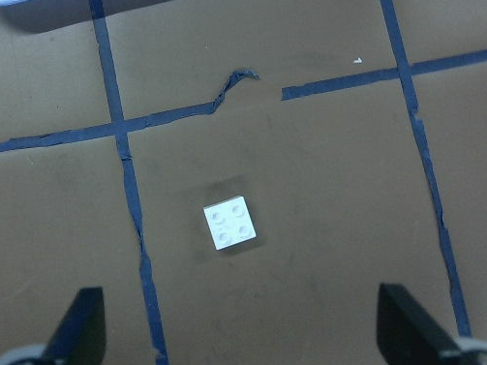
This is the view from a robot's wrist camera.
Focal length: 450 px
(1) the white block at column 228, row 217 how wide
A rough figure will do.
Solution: 0.03 meters
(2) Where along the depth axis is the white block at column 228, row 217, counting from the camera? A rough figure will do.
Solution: The white block at column 228, row 217 sits about 0.33 meters away.
